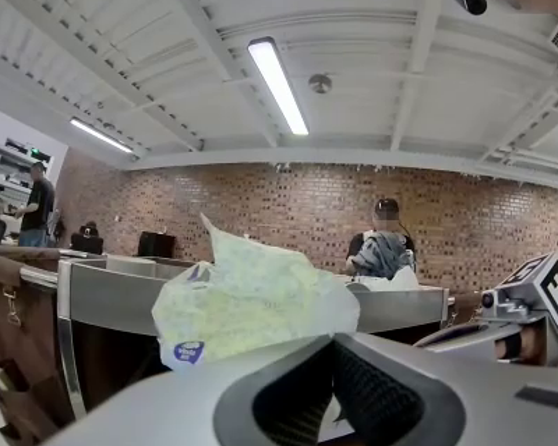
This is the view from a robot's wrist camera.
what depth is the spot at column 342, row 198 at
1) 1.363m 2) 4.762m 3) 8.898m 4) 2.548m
4
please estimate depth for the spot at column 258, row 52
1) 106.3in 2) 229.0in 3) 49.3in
3
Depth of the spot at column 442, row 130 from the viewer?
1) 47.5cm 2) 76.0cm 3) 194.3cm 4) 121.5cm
3
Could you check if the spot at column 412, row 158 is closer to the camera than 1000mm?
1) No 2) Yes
1
